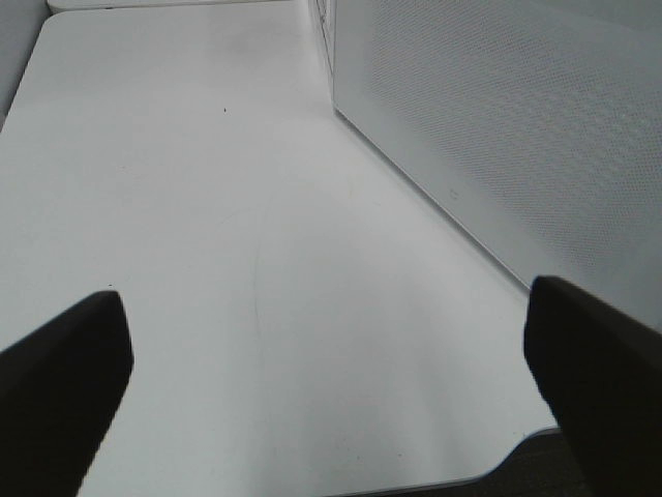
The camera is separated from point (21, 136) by fifty-three centimetres.
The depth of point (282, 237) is forty-four centimetres.
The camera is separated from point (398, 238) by forty-four centimetres.
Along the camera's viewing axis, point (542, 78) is thirty-one centimetres out.
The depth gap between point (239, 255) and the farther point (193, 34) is twenty-two centimetres.
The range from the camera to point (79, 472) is ten centimetres.
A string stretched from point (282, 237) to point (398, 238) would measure ten centimetres.
